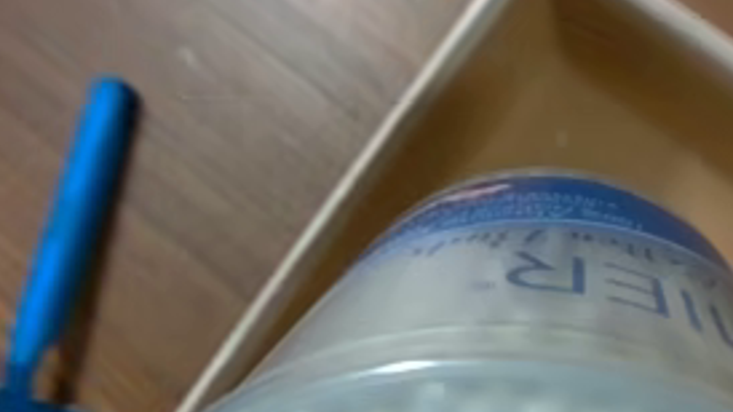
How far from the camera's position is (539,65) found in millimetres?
259

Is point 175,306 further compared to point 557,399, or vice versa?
point 175,306

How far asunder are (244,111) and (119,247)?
0.194 ft

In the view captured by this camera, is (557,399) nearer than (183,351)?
Yes

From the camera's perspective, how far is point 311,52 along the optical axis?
10.99 inches

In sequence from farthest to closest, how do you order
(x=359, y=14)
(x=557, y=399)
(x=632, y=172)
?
1. (x=359, y=14)
2. (x=632, y=172)
3. (x=557, y=399)

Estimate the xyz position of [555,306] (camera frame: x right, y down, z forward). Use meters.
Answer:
(0.017, 0.009, 0.078)

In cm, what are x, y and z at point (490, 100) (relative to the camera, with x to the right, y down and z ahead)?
(3.7, -3.1, 25.7)

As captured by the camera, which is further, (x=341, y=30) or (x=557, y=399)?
(x=341, y=30)

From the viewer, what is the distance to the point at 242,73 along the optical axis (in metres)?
0.285

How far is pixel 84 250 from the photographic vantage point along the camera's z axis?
283 millimetres

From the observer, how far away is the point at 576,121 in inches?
10.08

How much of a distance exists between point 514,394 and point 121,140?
0.782 ft

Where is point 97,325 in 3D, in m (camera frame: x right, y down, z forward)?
(-0.083, 0.038, 0.292)

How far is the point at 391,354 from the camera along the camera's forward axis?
7.1 cm

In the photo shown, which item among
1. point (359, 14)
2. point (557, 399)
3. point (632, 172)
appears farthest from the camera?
point (359, 14)

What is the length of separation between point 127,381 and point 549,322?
9.33 inches

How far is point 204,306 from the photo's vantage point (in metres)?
0.283

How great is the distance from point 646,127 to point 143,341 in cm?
17.0

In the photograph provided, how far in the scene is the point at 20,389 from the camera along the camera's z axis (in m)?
0.280

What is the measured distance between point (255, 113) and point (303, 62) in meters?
0.022

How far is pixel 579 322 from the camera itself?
0.074 meters
